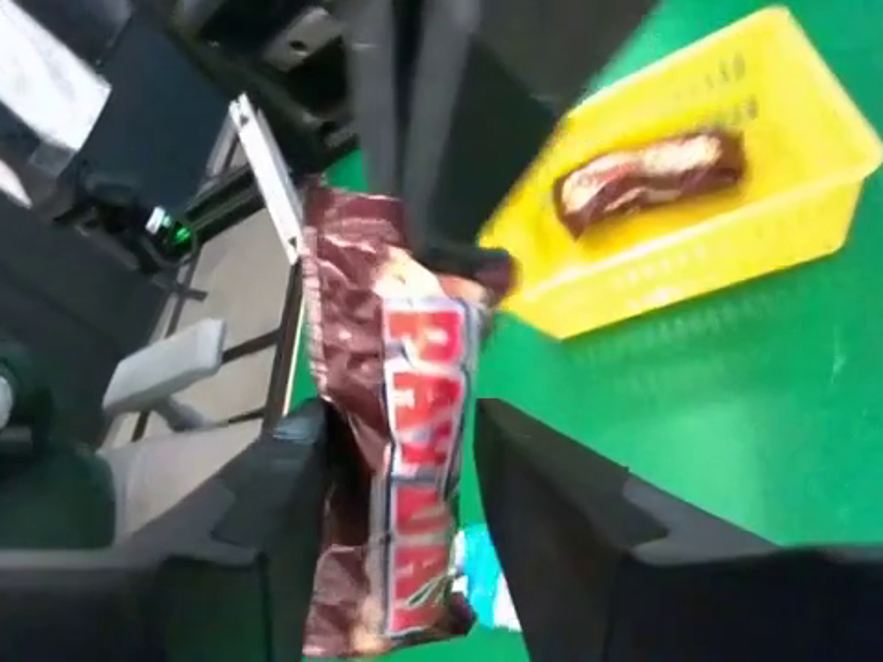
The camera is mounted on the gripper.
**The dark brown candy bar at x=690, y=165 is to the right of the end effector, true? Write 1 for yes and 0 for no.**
1

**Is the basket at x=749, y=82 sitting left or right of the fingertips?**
right

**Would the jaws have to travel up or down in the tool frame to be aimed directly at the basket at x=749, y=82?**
up

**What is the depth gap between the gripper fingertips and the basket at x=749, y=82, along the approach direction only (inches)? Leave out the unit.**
8.3

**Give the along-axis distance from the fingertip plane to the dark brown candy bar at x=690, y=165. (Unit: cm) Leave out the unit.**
19.8

